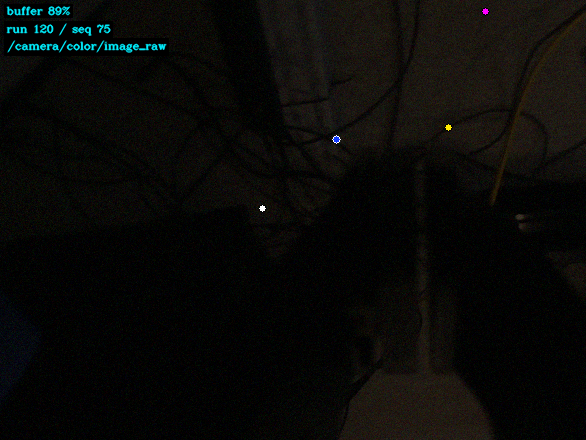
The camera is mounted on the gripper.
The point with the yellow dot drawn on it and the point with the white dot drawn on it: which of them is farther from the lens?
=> The point with the white dot drawn on it
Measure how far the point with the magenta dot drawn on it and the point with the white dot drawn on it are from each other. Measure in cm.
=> 45.2 centimeters
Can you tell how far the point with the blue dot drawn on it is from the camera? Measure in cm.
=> 74.3 centimeters
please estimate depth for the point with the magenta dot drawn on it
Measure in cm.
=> 58.9 centimeters
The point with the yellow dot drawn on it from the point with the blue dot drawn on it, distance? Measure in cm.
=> 15.7 centimeters
